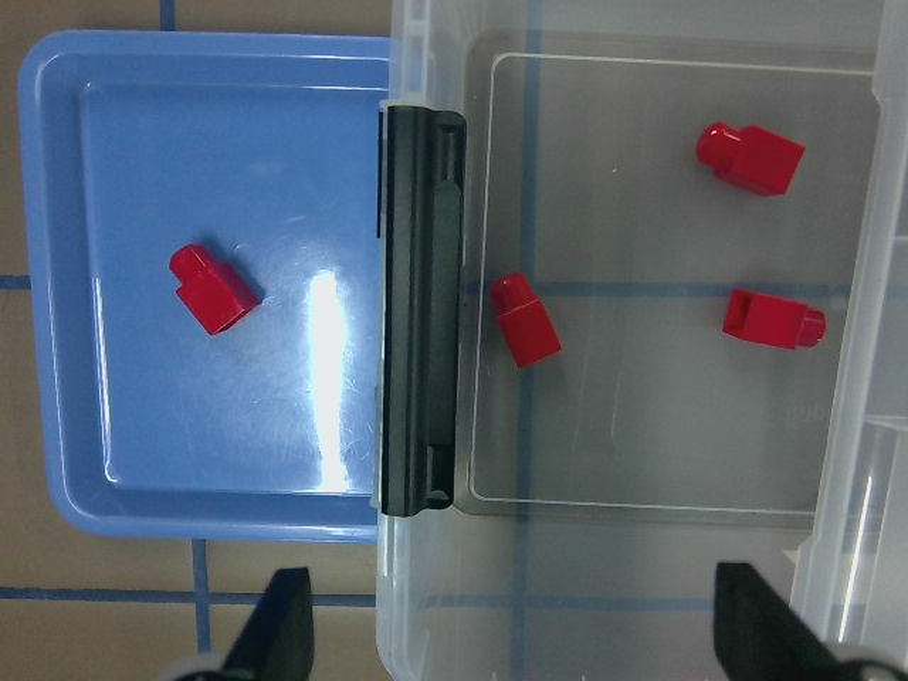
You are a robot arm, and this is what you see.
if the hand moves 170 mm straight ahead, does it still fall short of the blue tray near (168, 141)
Yes

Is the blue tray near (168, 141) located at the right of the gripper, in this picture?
No

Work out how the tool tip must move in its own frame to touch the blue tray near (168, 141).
208 mm left, 160 mm up, 296 mm forward

